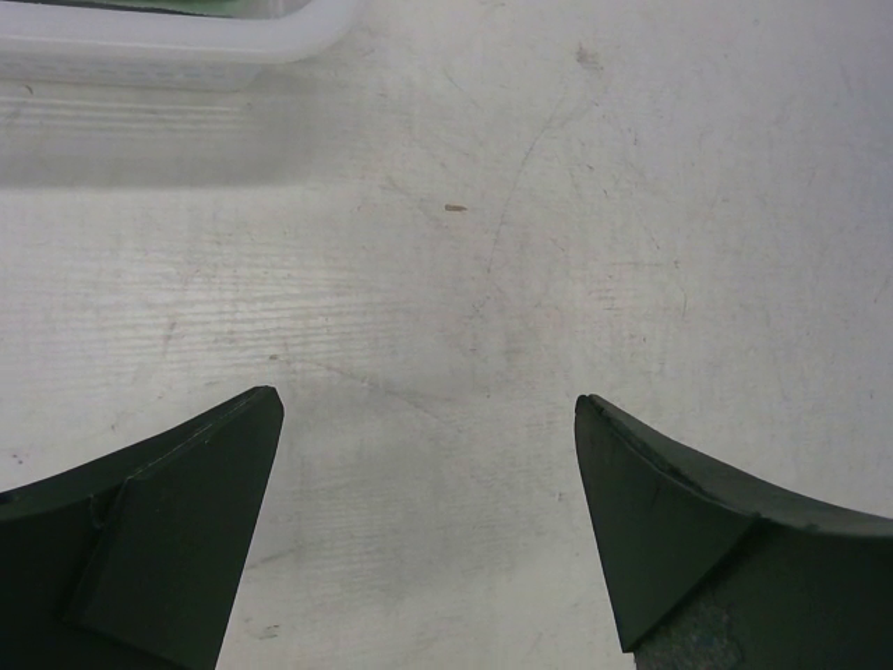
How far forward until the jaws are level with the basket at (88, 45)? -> 87 millimetres
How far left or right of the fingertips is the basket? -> left: 101 millimetres
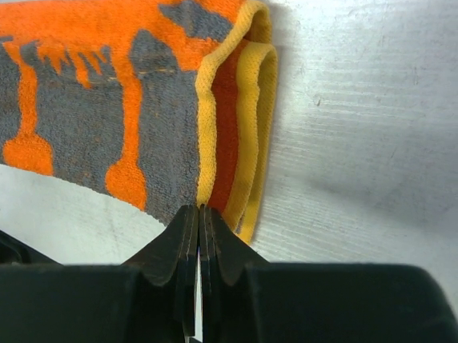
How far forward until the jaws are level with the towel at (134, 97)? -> 66 millimetres
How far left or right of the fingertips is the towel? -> left: 34 millimetres
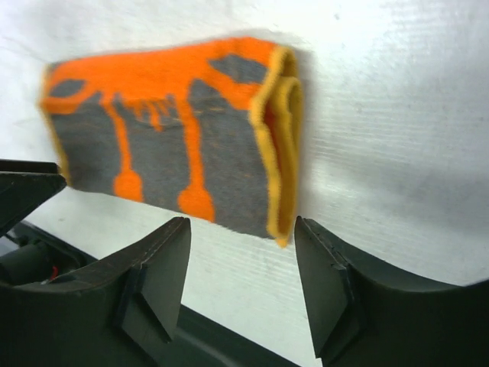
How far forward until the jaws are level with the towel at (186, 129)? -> 89 millimetres
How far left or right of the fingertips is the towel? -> left: 39 millimetres
